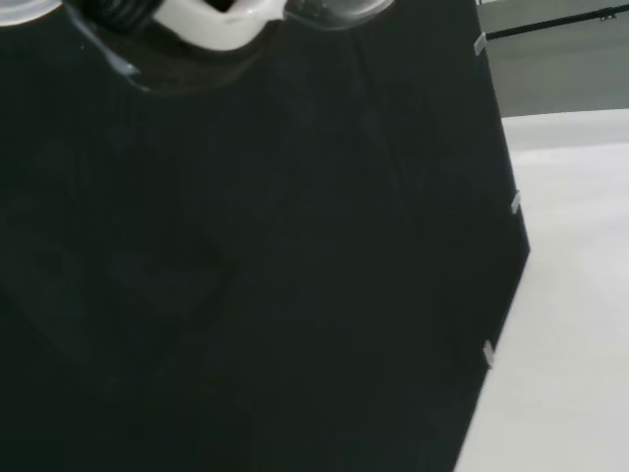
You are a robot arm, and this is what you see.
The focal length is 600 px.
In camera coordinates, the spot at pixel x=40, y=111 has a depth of 33.2 cm.
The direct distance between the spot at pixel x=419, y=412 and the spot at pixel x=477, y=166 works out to 36.3 cm.
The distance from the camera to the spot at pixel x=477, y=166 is 86.9 cm.
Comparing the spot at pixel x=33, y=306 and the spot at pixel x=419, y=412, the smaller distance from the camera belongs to the spot at pixel x=33, y=306.
